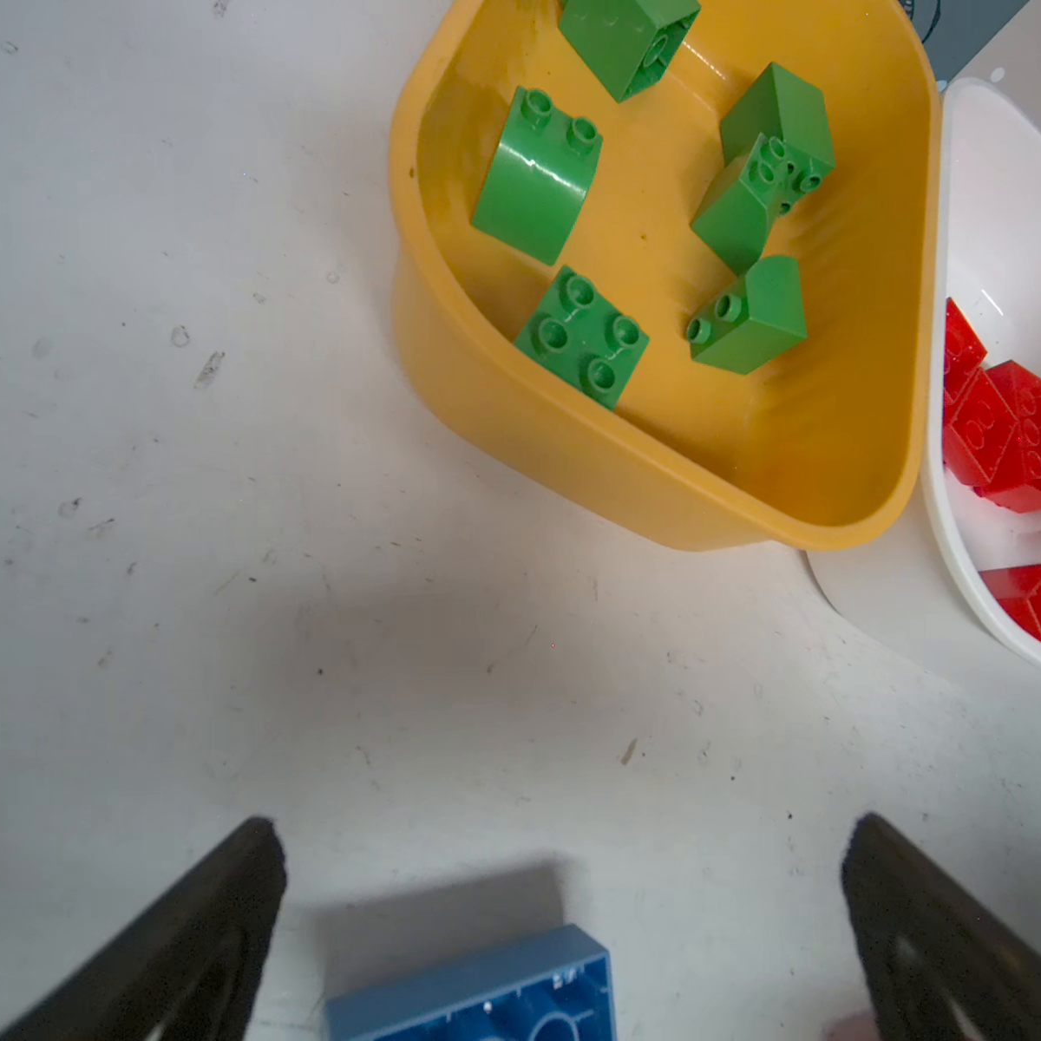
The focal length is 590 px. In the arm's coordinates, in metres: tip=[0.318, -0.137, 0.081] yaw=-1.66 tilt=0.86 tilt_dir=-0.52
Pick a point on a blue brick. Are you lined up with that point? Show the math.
Blue brick: at (479, 991)
Where the gripper would land if lowered straight down: (435, 787)
Offset right in the image ≈ 0.007 m
Offset up in the image ≈ -0.038 m
Image right, in the arm's axes = (cos(yaw), sin(yaw)) = (cos(-1.66), sin(-1.66)) = (-0.089, -0.996)
Image up, in the arm's axes = (-sin(yaw), cos(yaw)) = (0.996, -0.089)
Move = offset right × image right + offset up × image up = 0.007 × (-0.089, -0.996) + (-0.038) × (0.996, -0.089) = (-0.038, -0.004) m
New position = tip + move = (0.318, -0.137) + (-0.038, -0.004) = (0.280, -0.141) m
Length of the move = √((-0.038)² + (-0.004)²) = 0.038 m
Lined up (within 0.02 m)? 0.038 ≥ 0.02, so no
